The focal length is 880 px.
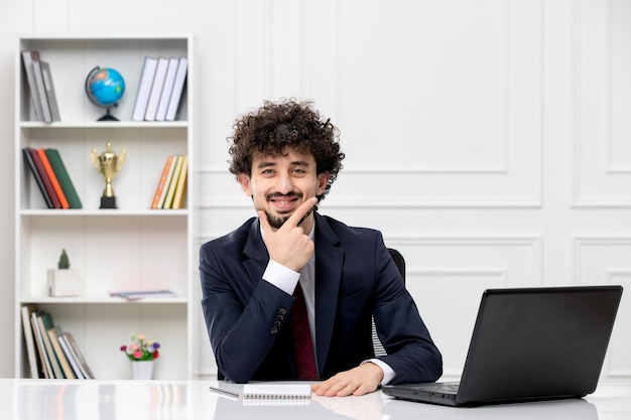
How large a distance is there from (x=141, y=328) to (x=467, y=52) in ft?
6.38

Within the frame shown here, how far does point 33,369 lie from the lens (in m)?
3.76

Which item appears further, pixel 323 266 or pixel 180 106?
pixel 180 106

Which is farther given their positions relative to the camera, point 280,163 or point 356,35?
point 356,35

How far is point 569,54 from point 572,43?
5 cm

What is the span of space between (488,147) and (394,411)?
269 cm

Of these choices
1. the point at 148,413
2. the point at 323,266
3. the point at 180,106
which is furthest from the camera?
the point at 180,106

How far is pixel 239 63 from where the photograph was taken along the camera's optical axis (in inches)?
157

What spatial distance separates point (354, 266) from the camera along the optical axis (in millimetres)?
2057

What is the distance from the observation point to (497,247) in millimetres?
3977

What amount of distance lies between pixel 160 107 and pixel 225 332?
6.93ft

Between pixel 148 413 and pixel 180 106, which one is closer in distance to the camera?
pixel 148 413

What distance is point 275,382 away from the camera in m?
1.77

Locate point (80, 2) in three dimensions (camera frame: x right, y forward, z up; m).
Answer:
(-1.07, 4.00, 0.95)

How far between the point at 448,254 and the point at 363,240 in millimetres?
1918

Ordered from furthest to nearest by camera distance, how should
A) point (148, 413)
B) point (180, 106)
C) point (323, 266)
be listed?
point (180, 106), point (323, 266), point (148, 413)

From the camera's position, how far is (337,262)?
2.05 meters

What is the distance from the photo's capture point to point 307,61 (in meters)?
3.98

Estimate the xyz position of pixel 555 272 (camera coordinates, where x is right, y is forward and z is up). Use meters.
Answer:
(1.09, 3.98, -0.28)

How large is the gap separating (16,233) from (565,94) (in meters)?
2.52

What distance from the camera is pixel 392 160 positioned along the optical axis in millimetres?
3986

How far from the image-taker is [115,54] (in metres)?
3.98

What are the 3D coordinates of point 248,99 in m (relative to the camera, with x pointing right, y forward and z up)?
(-0.30, 3.98, 0.50)
